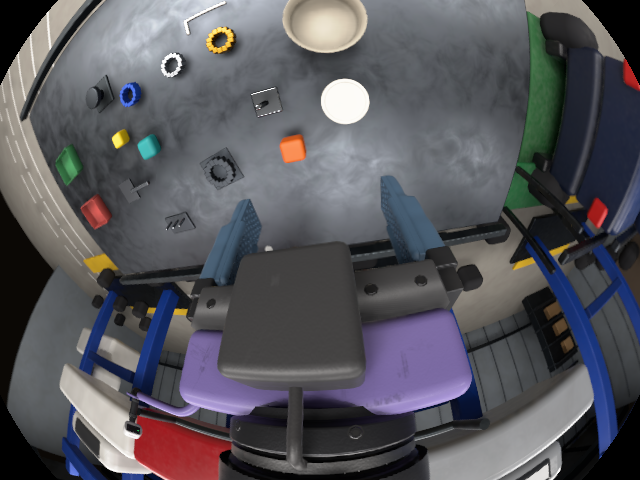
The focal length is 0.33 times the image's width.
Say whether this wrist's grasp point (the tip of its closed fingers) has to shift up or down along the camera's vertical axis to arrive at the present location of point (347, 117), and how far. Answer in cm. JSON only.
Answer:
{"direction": "up", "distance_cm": 17.9}

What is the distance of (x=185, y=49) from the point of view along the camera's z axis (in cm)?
23.1

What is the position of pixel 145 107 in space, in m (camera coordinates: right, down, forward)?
(-0.381, -0.290, 0.292)

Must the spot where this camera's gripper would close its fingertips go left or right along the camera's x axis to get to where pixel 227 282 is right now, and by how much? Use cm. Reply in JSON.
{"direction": "left", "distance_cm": 4.5}

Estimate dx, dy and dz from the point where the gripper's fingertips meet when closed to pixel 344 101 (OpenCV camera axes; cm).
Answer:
(4.3, -19.9, 14.4)

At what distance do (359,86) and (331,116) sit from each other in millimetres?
71

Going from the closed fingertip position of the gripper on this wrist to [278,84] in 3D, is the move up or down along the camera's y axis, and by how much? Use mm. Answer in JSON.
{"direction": "up", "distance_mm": 253}

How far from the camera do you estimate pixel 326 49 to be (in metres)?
0.243

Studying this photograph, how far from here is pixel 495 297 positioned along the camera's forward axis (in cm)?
282.1

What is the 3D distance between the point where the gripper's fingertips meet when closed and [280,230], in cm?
40.9

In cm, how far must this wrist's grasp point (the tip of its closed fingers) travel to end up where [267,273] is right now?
11.0

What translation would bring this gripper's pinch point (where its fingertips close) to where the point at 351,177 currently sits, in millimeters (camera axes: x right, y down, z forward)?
(71, -109, 296)

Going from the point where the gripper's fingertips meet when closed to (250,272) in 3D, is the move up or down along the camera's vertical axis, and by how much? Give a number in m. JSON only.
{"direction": "down", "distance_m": 0.037}

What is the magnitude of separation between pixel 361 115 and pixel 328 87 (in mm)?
73

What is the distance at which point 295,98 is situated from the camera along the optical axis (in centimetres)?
33.2

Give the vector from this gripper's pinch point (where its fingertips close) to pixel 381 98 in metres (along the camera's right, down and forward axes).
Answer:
(0.118, -0.239, 0.176)

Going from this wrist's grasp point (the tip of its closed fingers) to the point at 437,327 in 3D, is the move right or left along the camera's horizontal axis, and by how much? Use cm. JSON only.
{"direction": "right", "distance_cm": 3.7}

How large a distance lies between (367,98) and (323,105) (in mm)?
74

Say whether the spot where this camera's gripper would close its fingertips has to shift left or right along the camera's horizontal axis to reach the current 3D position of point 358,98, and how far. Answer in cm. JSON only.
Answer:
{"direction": "right", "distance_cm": 6.6}

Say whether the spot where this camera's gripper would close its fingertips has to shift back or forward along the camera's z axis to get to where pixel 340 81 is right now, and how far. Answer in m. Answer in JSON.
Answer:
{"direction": "forward", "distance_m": 0.118}
